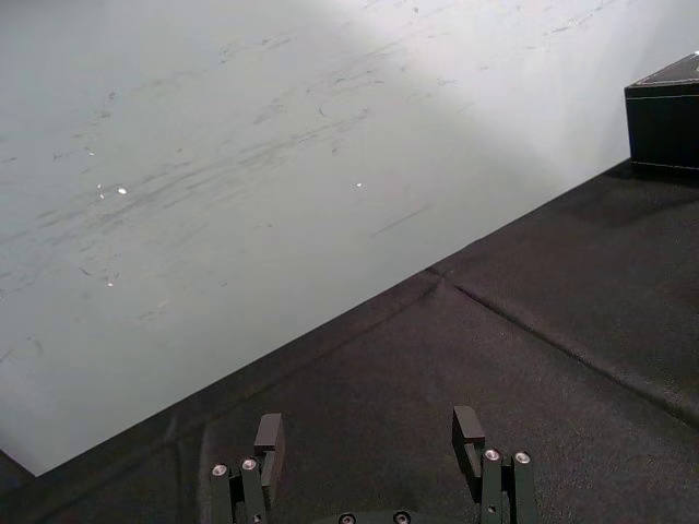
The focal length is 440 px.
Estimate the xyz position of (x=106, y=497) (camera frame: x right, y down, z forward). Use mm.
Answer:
(-259, 247, 450)

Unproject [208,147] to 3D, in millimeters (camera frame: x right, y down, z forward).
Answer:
(-195, -154, 581)

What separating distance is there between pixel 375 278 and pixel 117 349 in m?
0.40

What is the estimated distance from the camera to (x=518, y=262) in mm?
500

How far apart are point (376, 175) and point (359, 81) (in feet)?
0.43

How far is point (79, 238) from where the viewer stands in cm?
57.9

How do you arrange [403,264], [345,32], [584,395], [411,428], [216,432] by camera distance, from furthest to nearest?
[403,264] > [345,32] > [216,432] > [411,428] > [584,395]

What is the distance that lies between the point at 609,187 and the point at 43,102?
2.417 feet

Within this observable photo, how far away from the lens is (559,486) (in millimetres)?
237

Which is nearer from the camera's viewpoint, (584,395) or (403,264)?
(584,395)

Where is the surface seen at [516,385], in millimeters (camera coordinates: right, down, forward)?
(127, 97, 337)

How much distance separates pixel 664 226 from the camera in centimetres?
43.0

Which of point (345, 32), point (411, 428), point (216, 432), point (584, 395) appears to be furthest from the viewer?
point (345, 32)

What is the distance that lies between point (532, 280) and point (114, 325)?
559 mm

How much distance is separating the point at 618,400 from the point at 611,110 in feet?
2.05

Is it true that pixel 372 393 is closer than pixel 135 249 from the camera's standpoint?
Yes

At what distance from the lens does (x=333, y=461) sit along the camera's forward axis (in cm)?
35.8

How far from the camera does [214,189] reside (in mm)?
594

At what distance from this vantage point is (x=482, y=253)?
56.0 cm

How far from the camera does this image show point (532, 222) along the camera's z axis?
22.58 inches

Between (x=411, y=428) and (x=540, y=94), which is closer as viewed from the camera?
(x=411, y=428)

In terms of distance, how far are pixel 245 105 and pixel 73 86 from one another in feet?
0.70

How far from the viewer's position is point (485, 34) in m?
0.61
